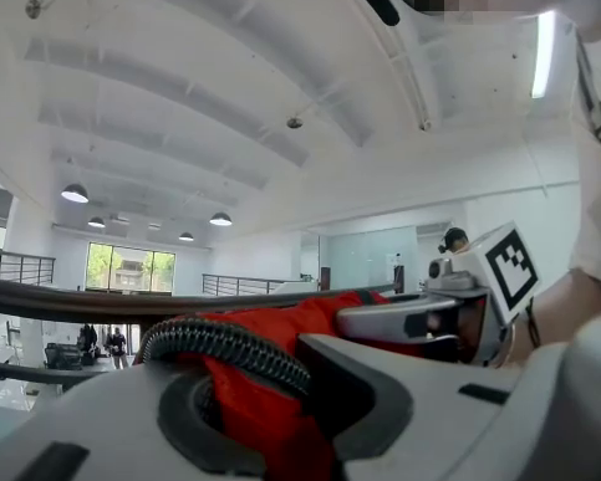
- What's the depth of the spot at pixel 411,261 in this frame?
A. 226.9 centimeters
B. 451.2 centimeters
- B.
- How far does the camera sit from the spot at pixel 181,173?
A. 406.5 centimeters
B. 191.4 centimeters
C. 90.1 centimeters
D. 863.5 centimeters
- A.
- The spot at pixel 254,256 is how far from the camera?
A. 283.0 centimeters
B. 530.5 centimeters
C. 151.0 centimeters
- B.
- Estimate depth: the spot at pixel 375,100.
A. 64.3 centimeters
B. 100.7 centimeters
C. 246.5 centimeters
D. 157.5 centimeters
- C.
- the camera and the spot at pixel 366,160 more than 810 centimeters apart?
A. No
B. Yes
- A.
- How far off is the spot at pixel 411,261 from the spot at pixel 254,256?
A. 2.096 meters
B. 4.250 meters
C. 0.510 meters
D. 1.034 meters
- B.
